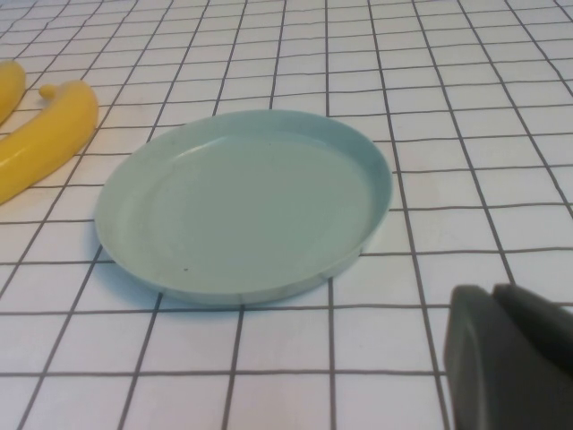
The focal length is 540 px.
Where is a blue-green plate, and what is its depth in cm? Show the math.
Pixel: (243, 202)
Endpoints: (95, 229), (391, 187)
Span in pixels = √((391 − 95)² + (229 − 187)²) = 299 px
True span ≈ 18.7 cm
Depth = focal length × true span / span in pixels = 540 × 18.7 / 299 = 33.8 cm
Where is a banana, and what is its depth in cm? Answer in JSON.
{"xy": [45, 138], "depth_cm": 40.4}
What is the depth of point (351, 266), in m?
0.318
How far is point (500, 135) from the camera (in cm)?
40.7
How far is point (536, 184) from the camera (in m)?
0.363
